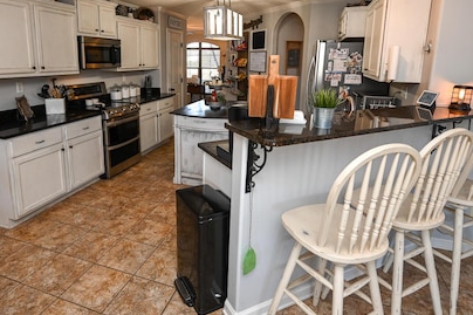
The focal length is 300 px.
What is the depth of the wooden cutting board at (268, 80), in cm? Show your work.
Edge pixels: (276, 54), (276, 118)
Physical size ≈ 31.0 cm
Apparent size = 118 − 54 = 64 px
Depth = focal length × physical size ÷ apparent size = 300 × 31.0 ÷ 64 = 145.3 cm
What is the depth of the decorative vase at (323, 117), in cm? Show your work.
Edge pixels: (312, 114), (334, 114)
Physical size ≈ 11.0 cm
Apparent size = 334 − 312 = 22 px
Depth = focal length × physical size ÷ apparent size = 300 × 11.0 ÷ 22 = 150.0 cm
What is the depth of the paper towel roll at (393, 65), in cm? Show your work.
Edge pixels: (395, 45), (391, 81)
Physical size ≈ 31.0 cm
Apparent size = √((395 − 391)² + (81 − 45)²) = 36 px
Depth = focal length × physical size ÷ apparent size = 300 × 31.0 ÷ 36 = 258.3 cm
